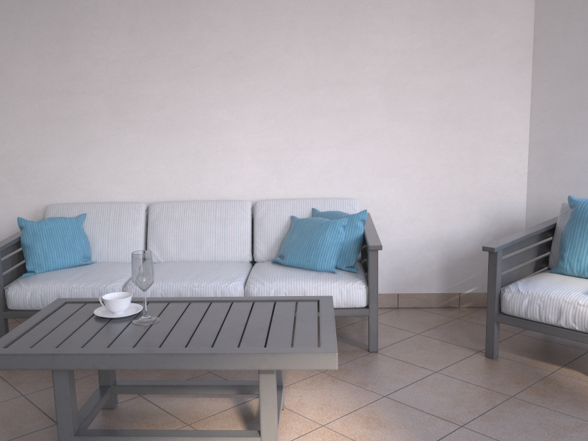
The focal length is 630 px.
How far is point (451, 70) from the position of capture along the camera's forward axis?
3970 mm

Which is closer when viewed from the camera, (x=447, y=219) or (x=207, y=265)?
(x=207, y=265)

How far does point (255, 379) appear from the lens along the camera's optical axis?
3085mm

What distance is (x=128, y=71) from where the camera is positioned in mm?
4036

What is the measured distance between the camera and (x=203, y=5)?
13.0ft

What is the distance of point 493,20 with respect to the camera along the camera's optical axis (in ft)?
12.8

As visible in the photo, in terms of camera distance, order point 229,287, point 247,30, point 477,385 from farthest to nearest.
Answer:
point 247,30
point 229,287
point 477,385

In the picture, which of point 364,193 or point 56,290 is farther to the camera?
point 364,193

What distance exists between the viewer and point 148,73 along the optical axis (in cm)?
404

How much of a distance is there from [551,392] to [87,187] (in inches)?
119

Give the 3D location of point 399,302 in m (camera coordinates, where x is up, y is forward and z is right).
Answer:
(-0.54, 4.21, 0.70)

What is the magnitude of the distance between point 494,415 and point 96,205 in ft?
8.65

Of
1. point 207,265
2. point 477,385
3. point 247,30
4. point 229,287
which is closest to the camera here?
point 477,385

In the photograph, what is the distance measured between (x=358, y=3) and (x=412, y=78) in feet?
1.84

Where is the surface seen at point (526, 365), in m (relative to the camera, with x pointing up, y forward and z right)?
(-0.73, 3.21, 1.17)

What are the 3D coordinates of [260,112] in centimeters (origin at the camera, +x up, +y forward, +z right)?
(69, 405, -22)

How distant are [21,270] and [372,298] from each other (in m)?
2.10

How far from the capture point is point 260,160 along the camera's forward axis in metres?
4.10

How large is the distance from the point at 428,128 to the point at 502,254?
1110mm

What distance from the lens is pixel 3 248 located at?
11.5 feet

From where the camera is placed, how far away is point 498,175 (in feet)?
13.3

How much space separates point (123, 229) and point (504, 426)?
247 centimetres

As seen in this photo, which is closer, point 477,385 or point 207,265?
point 477,385
